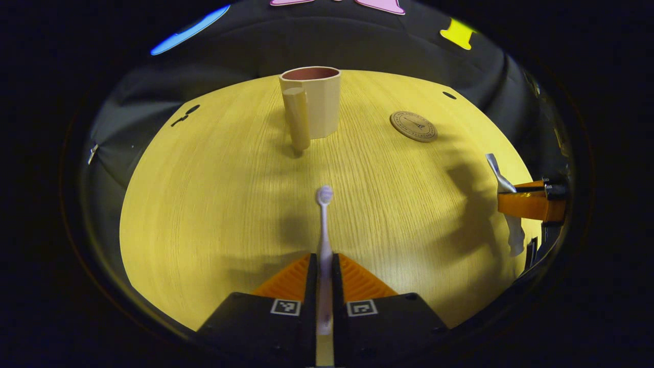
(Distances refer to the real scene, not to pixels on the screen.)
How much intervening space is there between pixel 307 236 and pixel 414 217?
117mm

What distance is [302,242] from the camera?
0.488ft

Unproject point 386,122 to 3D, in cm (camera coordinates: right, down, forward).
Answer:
(9.9, -12.5, 24.1)

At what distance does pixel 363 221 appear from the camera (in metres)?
0.160

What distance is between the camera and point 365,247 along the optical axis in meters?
0.146

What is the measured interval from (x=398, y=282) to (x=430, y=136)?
256 mm

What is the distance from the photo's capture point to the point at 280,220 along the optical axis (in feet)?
0.524

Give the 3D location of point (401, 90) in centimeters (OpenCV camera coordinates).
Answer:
(19.5, -29.0, 32.0)

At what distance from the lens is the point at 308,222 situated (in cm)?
15.9

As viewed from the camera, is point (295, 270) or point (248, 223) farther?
point (248, 223)

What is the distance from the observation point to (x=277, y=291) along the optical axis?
0.079 metres

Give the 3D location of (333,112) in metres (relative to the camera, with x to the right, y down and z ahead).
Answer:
(0.008, -0.108, 0.184)

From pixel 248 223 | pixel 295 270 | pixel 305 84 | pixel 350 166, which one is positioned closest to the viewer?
pixel 295 270

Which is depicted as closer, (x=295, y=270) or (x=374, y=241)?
(x=295, y=270)

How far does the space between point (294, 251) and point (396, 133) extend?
232 mm

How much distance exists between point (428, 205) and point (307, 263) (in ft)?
0.498

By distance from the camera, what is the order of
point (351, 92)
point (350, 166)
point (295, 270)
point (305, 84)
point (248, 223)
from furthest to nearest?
1. point (351, 92)
2. point (350, 166)
3. point (248, 223)
4. point (305, 84)
5. point (295, 270)

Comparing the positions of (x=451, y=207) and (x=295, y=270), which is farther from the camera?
(x=451, y=207)

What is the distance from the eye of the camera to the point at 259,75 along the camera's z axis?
371mm

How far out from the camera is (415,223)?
157mm

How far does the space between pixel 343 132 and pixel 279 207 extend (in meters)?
0.150

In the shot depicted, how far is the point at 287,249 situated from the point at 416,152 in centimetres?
21.9

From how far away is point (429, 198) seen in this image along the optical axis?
6.75 inches
